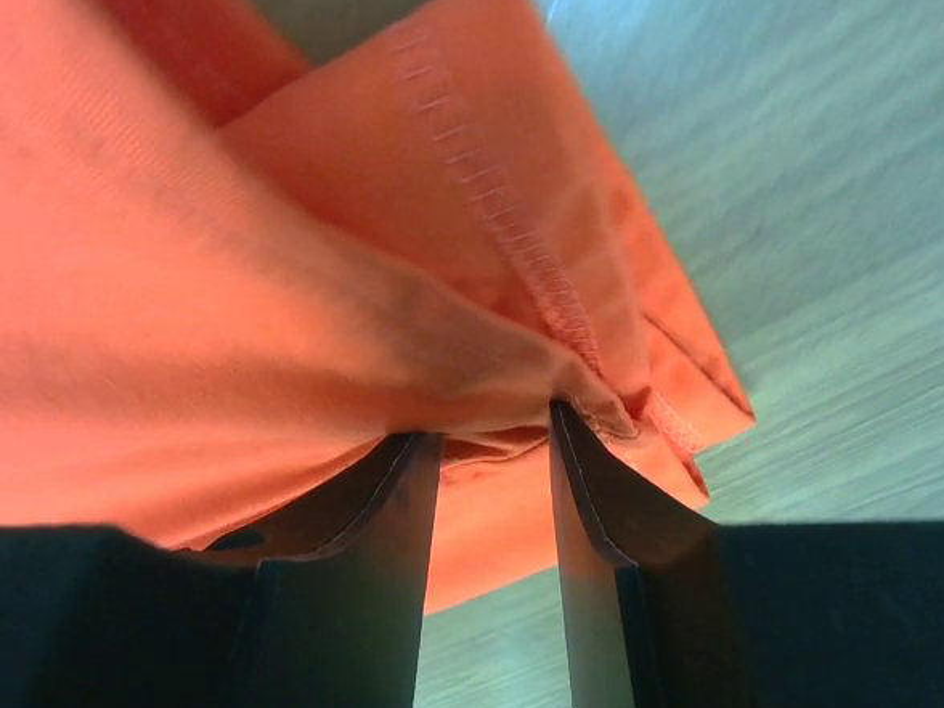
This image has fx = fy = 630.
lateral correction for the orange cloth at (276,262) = Left.
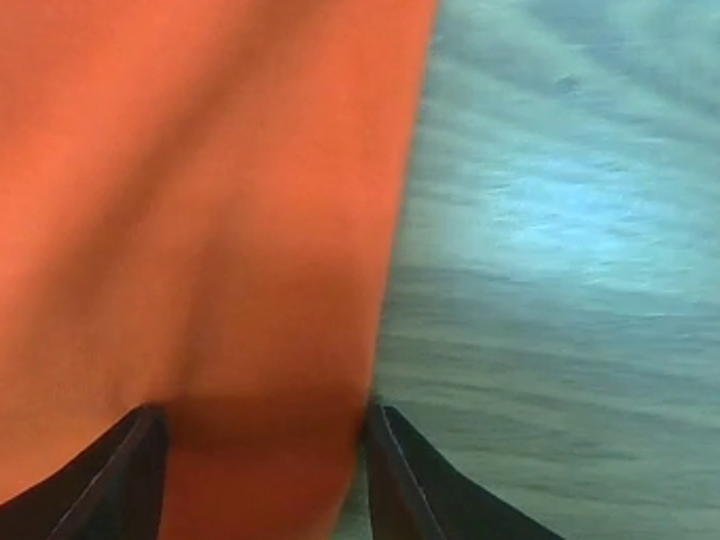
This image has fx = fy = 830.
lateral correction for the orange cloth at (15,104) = Left.
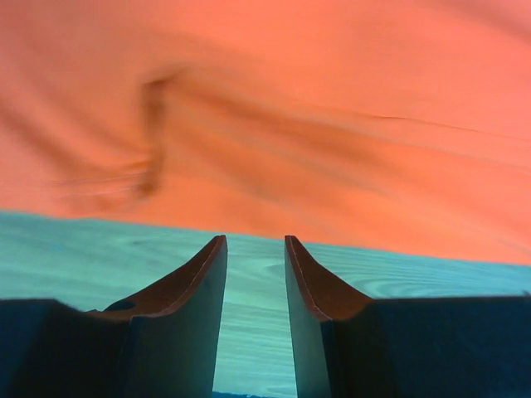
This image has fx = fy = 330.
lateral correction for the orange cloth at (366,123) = Right.
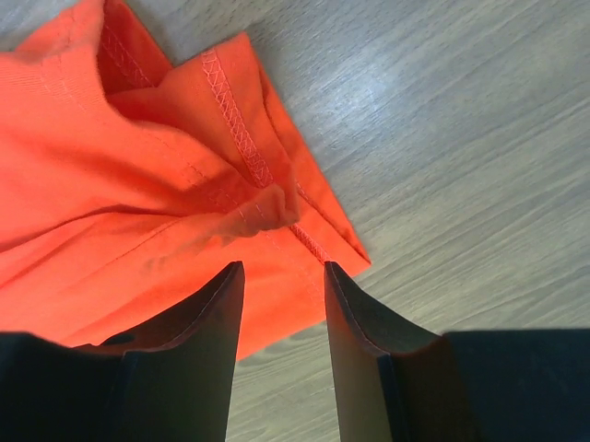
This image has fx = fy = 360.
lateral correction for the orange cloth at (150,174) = Left.
